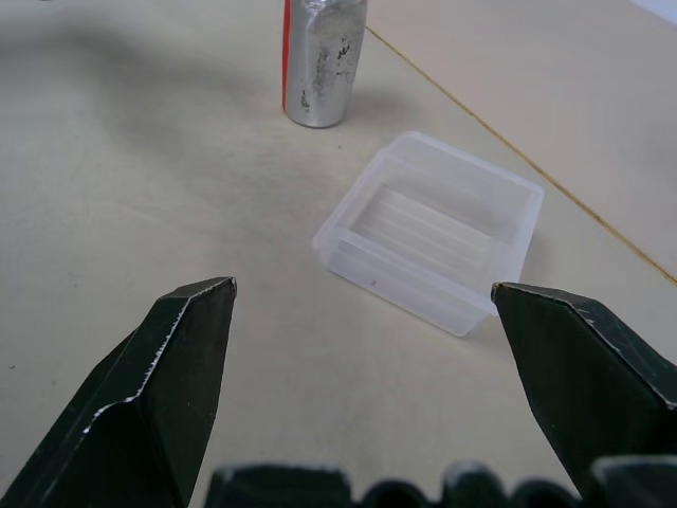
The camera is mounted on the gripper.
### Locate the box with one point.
[427, 229]

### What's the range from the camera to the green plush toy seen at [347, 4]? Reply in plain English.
I can't tell, because I don't see any green plush toy.

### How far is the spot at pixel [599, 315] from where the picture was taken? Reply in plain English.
I'd estimate 70 mm.

